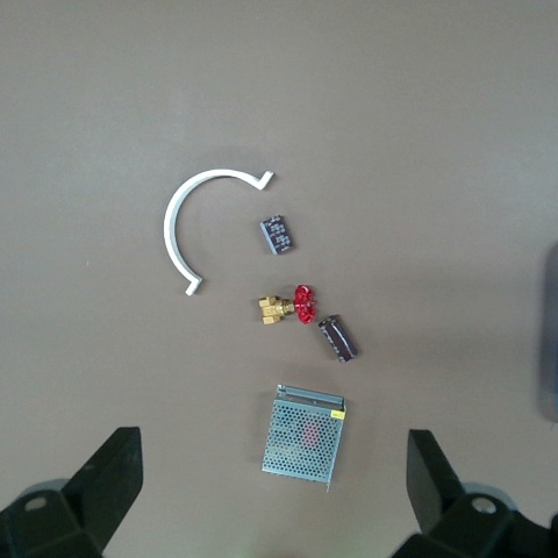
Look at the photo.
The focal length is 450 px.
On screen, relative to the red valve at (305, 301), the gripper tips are lower.
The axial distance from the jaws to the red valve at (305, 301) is 43 cm.
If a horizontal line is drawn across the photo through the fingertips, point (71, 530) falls below it.
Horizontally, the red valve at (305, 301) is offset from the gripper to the right.
